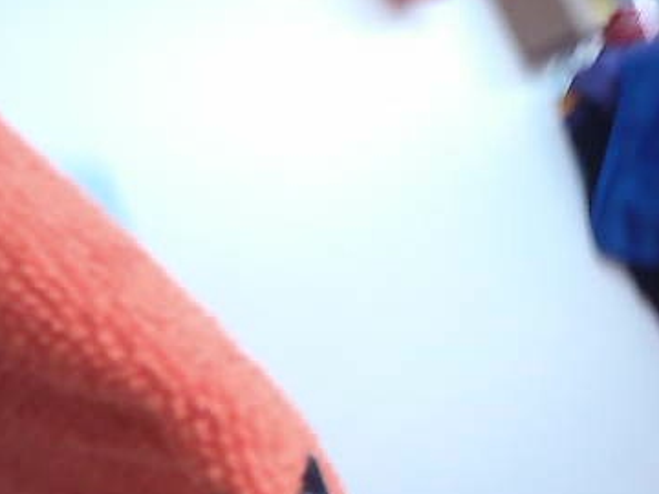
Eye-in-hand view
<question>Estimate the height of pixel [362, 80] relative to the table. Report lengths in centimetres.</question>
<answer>0.0</answer>
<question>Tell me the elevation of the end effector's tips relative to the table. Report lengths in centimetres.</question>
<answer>19.8</answer>
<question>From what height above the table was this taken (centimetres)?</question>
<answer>27.1</answer>
